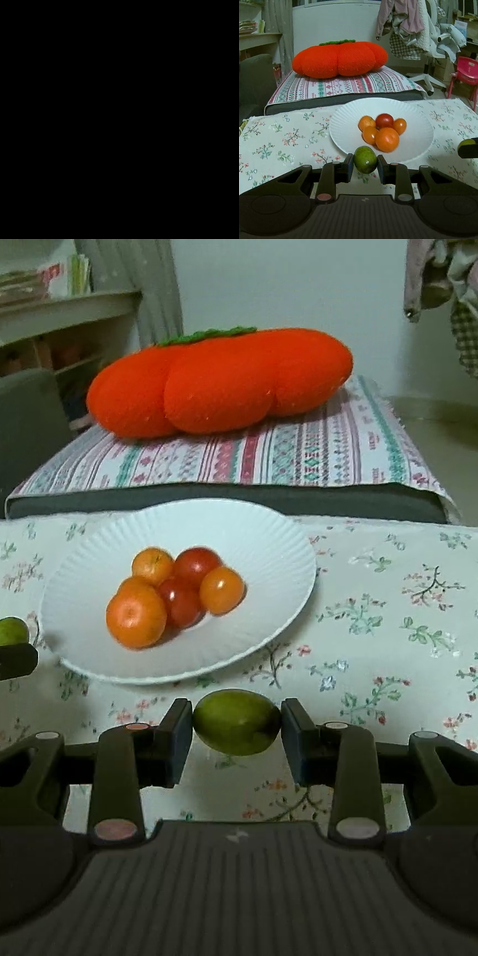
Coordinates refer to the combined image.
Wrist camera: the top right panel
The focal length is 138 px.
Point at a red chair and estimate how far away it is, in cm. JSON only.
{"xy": [466, 73], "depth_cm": 97.2}
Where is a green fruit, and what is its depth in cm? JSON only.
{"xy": [365, 160], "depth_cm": 14.1}
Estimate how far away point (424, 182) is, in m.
0.078
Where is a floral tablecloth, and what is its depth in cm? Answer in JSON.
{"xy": [277, 147], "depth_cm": 25.1}
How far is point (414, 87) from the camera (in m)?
0.445
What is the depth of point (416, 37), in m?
0.888
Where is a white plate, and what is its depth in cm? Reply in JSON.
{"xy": [420, 128], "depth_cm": 27.8}
